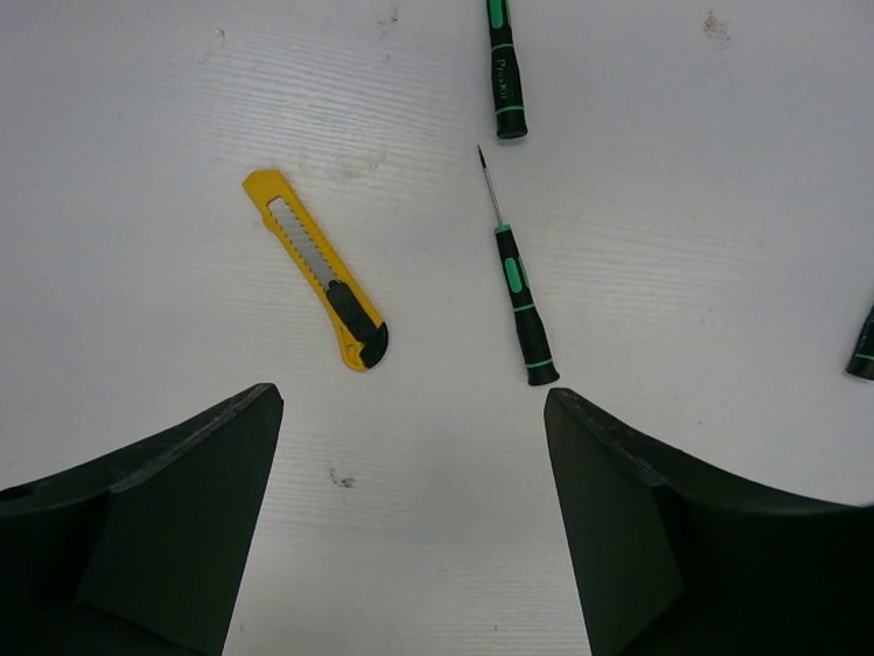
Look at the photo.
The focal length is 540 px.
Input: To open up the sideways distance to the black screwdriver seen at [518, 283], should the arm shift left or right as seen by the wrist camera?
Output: Left.
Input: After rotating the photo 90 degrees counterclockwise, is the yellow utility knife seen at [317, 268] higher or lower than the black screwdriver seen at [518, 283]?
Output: Lower.
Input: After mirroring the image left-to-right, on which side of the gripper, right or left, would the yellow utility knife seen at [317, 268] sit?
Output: Right.
